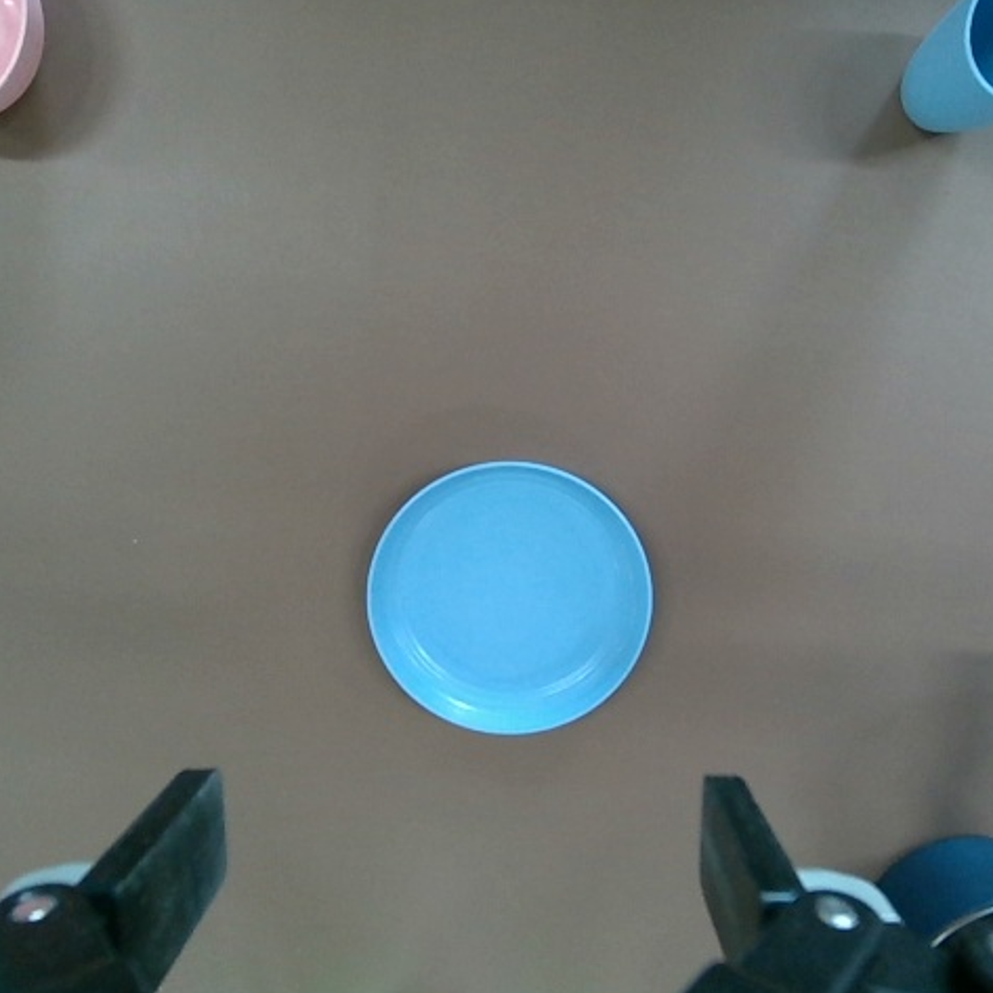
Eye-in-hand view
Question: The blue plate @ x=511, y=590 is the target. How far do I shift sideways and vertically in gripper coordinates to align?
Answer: 0.6 cm right; 5.5 cm down

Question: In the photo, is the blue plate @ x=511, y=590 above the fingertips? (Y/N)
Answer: Y

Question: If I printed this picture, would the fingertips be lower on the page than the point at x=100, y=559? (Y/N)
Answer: Y

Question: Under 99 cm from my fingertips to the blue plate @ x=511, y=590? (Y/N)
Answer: Y

